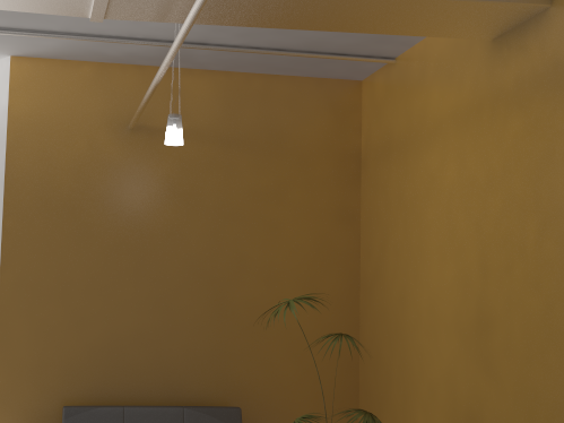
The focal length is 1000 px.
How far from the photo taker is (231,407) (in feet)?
35.2

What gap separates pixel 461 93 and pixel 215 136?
3281mm

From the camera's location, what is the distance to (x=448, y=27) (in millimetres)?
8089

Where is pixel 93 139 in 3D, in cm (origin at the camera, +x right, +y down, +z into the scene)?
(-209, -79, 1097)

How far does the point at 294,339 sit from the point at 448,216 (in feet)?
9.41

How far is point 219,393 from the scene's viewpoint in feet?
36.3

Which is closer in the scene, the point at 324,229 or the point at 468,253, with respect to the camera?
the point at 468,253

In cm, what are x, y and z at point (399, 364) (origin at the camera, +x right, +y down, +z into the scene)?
(119, 155, 1027)

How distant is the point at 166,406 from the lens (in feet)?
34.7

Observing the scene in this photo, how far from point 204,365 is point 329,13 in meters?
4.84

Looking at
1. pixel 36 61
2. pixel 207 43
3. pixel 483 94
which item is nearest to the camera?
pixel 483 94

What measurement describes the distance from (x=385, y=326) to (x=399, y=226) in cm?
110

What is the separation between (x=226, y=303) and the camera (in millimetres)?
11178

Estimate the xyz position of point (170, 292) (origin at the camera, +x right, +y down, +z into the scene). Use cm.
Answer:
(-124, 89, 1103)

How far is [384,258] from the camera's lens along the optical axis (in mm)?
10816

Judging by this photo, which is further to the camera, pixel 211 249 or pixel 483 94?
pixel 211 249

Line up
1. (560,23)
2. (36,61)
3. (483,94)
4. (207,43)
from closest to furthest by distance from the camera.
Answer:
(560,23), (483,94), (207,43), (36,61)

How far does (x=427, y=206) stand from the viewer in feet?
31.9

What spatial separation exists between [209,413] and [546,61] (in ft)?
17.2

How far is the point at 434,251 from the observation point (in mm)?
9503

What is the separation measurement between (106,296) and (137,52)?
266cm

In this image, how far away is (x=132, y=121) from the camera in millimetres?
10658

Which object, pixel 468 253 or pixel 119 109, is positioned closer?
pixel 468 253
